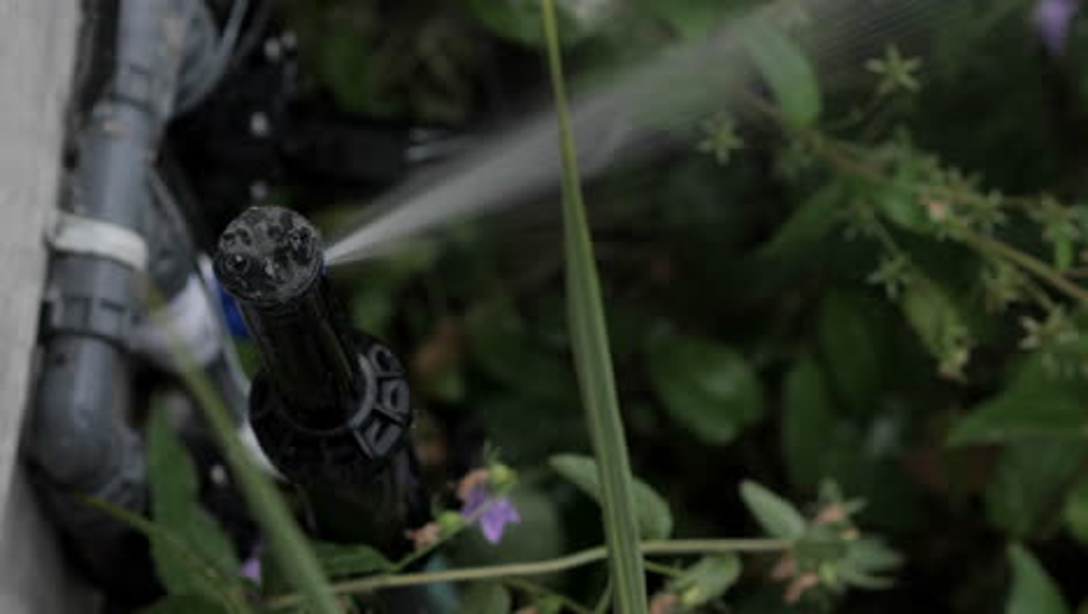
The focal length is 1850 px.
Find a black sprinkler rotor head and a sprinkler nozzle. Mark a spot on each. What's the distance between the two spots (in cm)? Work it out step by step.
Black sprinkler rotor head: at (268, 256), depth ≈ 47.4 cm
Sprinkler nozzle: at (319, 380), depth ≈ 51.6 cm
Gap in the image plane ≈ 3.4 cm
Depth gap = 51.6 − 47.4 = 4.2 cm
Straight-line distance = √(gap in the image plane² + depth gap²) = √(3.4² + 4.2²) = 5.4 cm
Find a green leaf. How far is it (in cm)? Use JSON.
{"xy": [182, 515], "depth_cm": 62.3}
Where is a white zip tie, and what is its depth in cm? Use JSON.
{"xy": [98, 240], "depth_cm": 60.1}
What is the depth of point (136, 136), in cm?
62.9
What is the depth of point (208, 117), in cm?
74.5
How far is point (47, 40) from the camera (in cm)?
58.5
